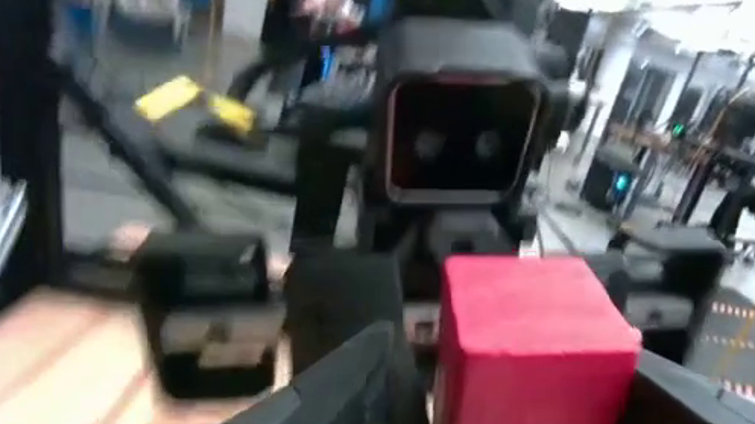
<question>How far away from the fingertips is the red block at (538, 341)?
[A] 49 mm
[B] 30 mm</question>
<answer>[B] 30 mm</answer>
